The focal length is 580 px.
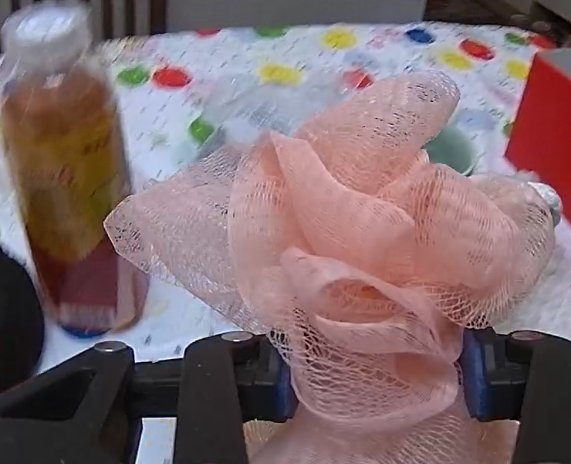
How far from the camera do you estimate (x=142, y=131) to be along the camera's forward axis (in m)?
0.504

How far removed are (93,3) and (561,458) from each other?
51.73 inches

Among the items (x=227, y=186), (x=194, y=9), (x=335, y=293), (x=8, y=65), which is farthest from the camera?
(x=194, y=9)

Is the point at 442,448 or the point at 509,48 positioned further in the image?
the point at 509,48

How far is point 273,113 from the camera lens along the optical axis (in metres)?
0.533

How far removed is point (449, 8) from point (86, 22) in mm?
2912

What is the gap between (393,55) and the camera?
25.29 inches

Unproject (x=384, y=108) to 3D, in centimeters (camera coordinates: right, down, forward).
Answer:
(2.2, -2.8, 12.7)

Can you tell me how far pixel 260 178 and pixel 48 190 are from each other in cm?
18.3

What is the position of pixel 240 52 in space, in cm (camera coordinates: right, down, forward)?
(-5.4, -19.9, 62.7)

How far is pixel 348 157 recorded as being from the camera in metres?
0.124

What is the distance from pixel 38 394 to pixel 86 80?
0.208 metres

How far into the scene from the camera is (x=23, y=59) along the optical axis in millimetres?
240

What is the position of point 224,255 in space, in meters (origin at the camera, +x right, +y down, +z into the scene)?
(-0.015, 0.006, 0.137)

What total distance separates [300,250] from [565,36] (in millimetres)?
2878

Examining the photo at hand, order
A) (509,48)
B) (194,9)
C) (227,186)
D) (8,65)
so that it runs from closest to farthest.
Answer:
(227,186), (8,65), (509,48), (194,9)

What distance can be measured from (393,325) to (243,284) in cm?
3.4

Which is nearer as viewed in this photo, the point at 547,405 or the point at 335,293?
the point at 547,405

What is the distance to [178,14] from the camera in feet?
4.222

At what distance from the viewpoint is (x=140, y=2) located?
1.171m

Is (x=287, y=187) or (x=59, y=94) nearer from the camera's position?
(x=287, y=187)

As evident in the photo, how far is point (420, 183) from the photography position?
0.116 metres

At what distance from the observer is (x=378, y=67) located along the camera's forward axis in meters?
0.618
